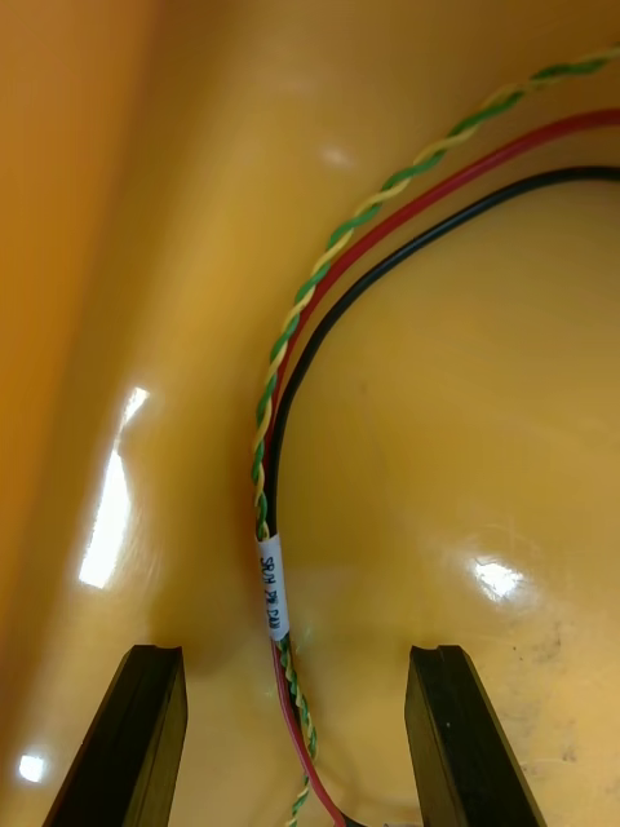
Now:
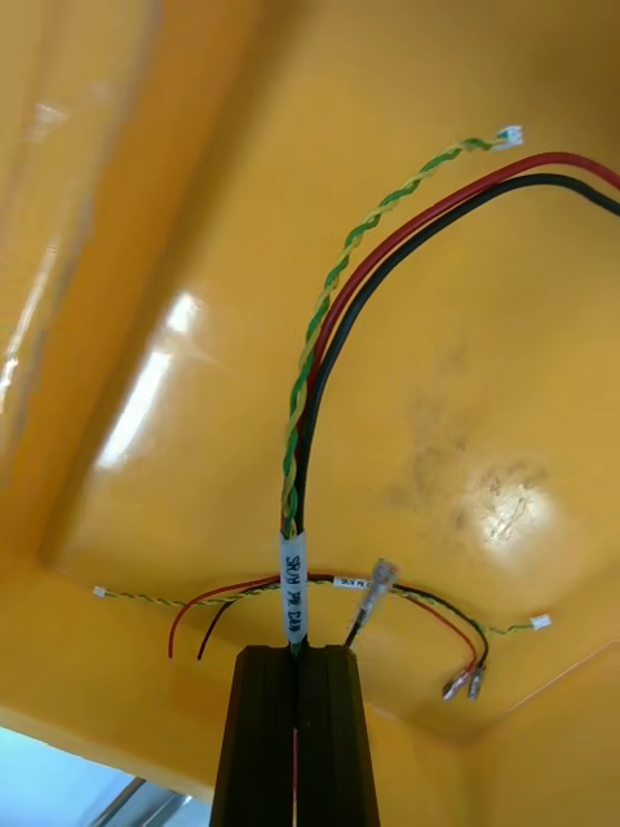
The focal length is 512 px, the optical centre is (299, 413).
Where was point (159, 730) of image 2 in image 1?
out of view
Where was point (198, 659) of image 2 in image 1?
out of view
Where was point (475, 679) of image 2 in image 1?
out of view
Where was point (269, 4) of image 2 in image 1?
[110, 162]
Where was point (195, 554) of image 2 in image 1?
out of view
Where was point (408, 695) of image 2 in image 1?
out of view
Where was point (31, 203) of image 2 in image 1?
out of view
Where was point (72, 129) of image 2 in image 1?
out of view
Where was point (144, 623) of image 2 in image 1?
out of view
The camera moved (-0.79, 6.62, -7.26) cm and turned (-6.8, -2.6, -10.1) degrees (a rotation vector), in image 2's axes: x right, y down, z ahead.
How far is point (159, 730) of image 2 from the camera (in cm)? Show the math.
Same point in image 1: out of view, so can't triangulate
Depth ≈ 22.8 cm
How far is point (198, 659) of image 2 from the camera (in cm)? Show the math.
Same point in image 1: out of view, so can't triangulate
Depth ≈ 26.3 cm
